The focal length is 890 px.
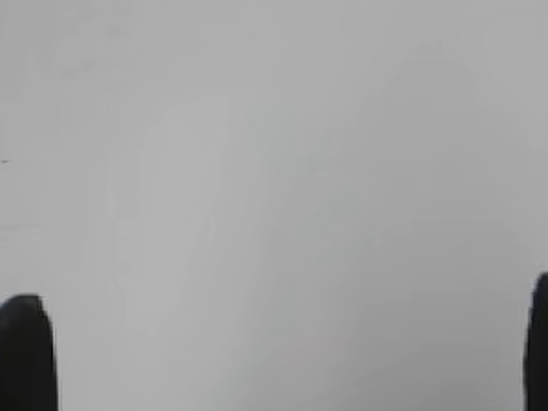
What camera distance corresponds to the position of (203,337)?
0.361m

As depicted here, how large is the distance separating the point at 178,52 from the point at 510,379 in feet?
0.724

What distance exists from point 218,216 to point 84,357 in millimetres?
81

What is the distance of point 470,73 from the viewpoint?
1.432 ft

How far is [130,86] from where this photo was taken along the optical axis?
43.1 cm

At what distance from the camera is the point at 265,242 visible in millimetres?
384

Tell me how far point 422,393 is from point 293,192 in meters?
0.105

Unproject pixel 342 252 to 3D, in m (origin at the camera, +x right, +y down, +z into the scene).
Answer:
(0.029, 0.020, 0.381)

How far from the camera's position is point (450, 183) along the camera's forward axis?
15.80 inches

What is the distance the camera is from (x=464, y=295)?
1.217 feet

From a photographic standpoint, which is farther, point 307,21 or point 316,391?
point 307,21

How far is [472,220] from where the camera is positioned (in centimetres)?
39.1

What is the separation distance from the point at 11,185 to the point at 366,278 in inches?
6.33

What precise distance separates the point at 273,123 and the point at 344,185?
0.156 ft

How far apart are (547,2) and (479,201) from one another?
0.136m

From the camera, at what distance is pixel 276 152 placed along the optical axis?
41.0 centimetres

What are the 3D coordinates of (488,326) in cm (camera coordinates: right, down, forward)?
(8.7, 4.9, 36.3)

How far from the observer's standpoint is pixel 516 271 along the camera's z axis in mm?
377

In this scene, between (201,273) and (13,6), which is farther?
(13,6)

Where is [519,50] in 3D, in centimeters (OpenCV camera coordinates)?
(12.4, -7.8, 44.6)

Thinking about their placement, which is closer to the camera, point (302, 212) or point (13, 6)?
point (302, 212)
